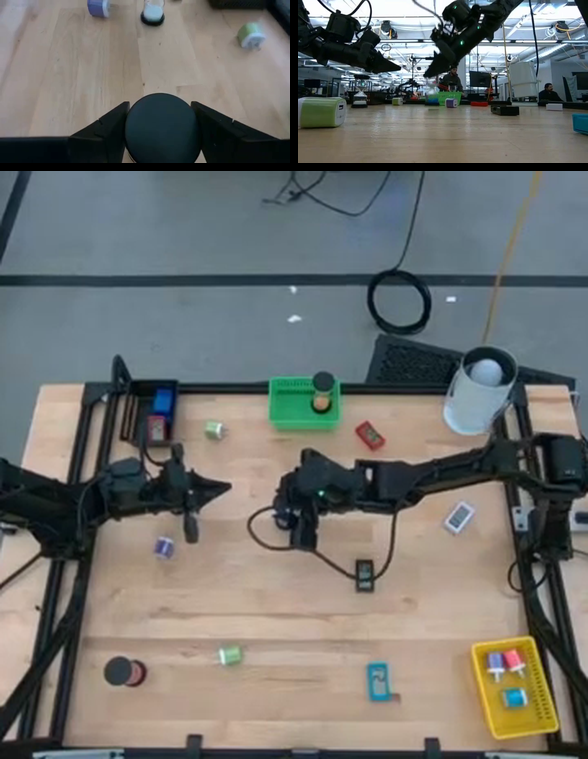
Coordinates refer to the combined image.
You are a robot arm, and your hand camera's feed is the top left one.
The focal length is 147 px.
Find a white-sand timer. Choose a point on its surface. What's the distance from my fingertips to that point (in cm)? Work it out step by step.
Where the fingertips would meet: pixel (159, 106), depth ≈ 10.9 cm
White-sand timer: pixel (153, 13), depth ≈ 26.2 cm
Ahead = object depth − fingertip depth = 26.2 − 10.9 = 15.3 cm
Right of the fingertips ≈ 0.3 cm
Down from the fingertips ≈ -14.2 cm
Distance = √(ahead² + right² + down²) = √(15.3² + 0.3² + (-14.2)²) = 20.9 cm
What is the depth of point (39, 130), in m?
0.171
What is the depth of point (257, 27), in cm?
24.8
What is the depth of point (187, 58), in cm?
24.2
